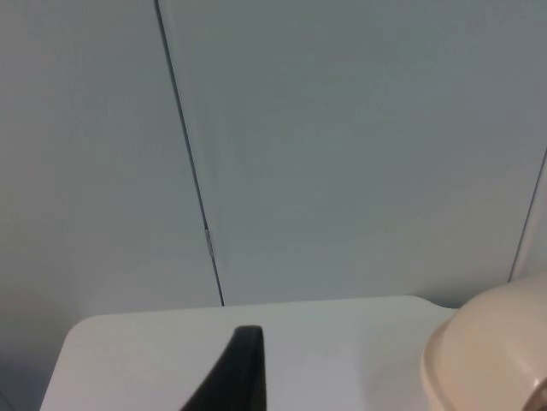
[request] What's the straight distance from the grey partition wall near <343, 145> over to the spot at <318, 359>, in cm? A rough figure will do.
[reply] Looks like 27cm.
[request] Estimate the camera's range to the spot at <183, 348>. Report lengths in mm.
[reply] Around 693mm.
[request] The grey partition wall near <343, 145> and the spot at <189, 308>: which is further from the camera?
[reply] My answer is the spot at <189, 308>.
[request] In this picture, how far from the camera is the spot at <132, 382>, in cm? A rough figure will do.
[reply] 66cm.
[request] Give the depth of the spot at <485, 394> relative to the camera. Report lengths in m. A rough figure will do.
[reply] Roughly 0.42m.
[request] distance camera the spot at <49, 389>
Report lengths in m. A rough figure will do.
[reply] Close to 0.66m.
